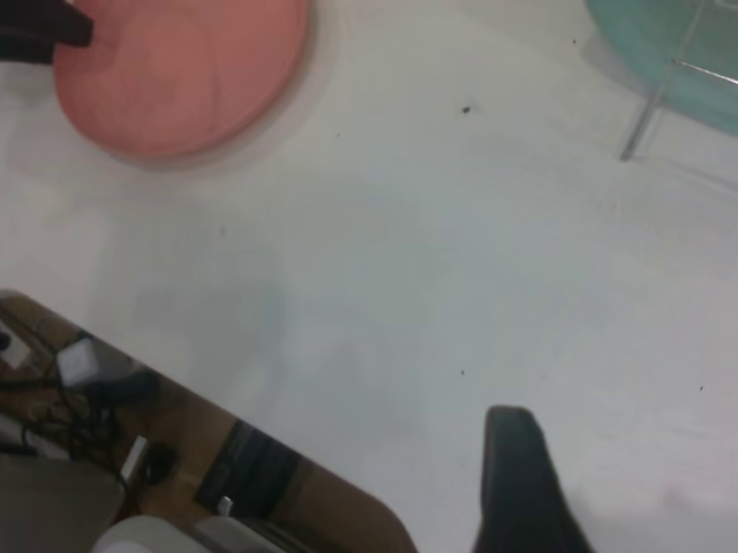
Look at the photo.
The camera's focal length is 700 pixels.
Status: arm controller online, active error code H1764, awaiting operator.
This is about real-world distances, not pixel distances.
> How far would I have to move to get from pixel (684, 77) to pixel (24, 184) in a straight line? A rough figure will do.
Just about 46 cm.
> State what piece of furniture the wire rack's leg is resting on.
a white table
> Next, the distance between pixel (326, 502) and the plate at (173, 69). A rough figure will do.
86 cm
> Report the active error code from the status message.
The active error code is H1764.
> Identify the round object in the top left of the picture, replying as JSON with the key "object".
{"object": "pink plate"}
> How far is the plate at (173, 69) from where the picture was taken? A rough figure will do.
Maybe 51 cm.
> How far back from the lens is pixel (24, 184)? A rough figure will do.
It's 53 cm away.
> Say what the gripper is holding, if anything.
nothing visible
